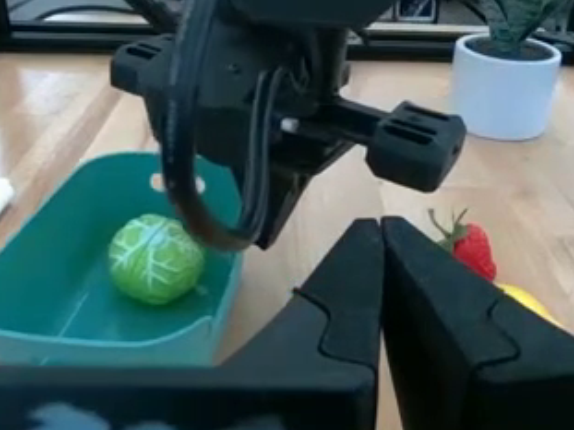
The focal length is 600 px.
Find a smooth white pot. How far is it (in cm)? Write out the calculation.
Position in the image: (502, 89)
Edges: (452, 82), (553, 93)
Size in the image = √((553 - 452)² + (93 - 82)²) = 102 px
Actual size ≈ 9.2 cm
Distance from the camera = focal length · actual size / size in the image = 600 · 9.2 / 102 = 54.1 cm
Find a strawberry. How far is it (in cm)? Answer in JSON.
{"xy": [466, 238], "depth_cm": 37.1}
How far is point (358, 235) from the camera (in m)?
0.096
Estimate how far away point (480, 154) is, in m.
0.530
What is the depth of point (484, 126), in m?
0.556
